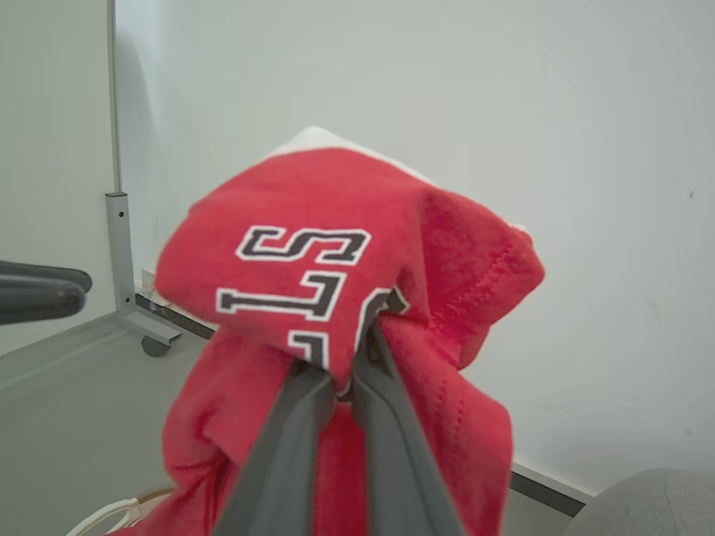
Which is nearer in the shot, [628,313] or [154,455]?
[628,313]

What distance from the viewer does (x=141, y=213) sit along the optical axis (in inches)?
38.61

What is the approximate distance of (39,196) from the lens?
67.8 centimetres

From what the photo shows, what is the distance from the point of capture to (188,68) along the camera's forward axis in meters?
0.80

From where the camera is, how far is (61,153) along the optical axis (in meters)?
0.69

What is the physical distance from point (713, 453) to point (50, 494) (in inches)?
41.98

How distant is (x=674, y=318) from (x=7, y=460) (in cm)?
110.3

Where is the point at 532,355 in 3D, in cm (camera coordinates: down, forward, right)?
(15.2, 62.9, 30.4)

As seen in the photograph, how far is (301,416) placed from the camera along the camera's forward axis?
65 millimetres

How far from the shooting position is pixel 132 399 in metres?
0.74

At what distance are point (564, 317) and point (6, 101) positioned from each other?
1011mm

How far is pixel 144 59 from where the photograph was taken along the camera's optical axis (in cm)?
84.0

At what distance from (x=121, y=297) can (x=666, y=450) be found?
117.1 centimetres

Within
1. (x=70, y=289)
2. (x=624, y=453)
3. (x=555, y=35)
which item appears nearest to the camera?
(x=70, y=289)

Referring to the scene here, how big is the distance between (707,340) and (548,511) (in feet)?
1.36

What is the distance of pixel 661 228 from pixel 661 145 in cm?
11.2

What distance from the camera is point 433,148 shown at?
2.041ft

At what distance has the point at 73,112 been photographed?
701 mm

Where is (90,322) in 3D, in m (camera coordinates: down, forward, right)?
(0.130, 0.838, -0.647)

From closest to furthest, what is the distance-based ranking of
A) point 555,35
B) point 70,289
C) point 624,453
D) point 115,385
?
1. point 70,289
2. point 555,35
3. point 624,453
4. point 115,385

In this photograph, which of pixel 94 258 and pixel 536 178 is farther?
pixel 94 258

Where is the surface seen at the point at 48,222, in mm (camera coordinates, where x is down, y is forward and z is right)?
(-94, 701, -621)

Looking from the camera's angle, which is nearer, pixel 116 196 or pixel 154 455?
pixel 154 455
